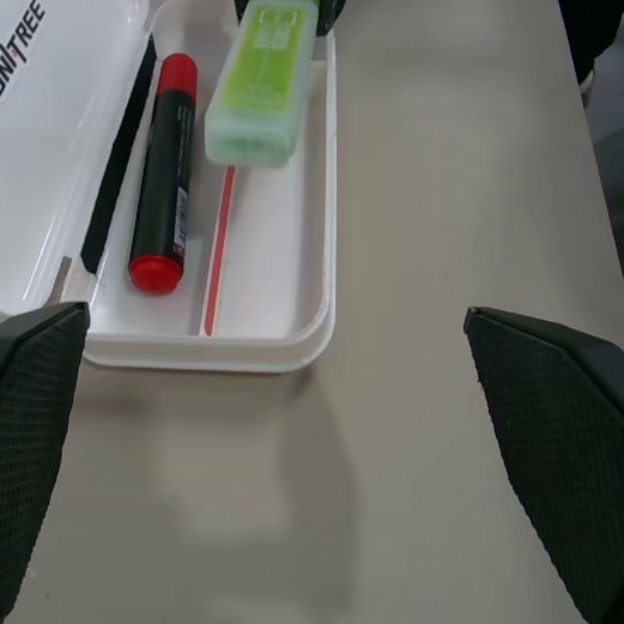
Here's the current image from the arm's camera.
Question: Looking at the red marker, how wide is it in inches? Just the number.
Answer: 0.7

